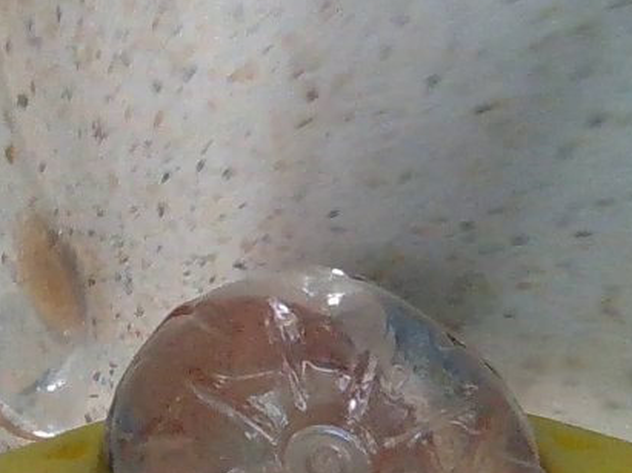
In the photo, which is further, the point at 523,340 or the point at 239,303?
the point at 523,340

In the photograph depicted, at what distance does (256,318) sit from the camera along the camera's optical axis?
0.08m

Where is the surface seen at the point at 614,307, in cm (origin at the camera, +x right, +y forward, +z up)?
(4.7, 9.5, -1.1)

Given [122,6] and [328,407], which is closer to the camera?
[328,407]

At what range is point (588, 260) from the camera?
0.311ft

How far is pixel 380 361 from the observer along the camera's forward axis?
0.08m

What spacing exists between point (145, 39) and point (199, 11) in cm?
1.5

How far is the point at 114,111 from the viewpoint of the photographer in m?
0.13

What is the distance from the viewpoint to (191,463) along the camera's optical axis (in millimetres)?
71

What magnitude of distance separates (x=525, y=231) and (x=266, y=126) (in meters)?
0.05

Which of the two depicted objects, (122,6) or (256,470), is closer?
(256,470)

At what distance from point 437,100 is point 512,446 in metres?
0.05

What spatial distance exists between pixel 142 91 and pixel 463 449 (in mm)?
92

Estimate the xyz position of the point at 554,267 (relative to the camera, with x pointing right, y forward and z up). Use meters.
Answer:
(0.038, 0.097, -0.005)

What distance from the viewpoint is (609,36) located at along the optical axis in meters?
0.08

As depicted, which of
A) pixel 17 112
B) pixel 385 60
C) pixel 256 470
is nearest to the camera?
pixel 256 470

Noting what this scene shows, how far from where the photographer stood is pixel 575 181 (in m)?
0.09

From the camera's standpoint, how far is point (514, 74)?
0.09 meters

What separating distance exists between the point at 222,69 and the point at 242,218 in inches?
1.17

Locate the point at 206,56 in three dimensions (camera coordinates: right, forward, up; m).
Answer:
(-0.021, 0.113, 0.034)

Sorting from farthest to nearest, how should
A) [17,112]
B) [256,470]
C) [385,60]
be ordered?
[17,112] → [385,60] → [256,470]

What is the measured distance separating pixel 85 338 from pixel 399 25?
0.12m

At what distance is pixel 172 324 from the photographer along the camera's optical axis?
8.2cm
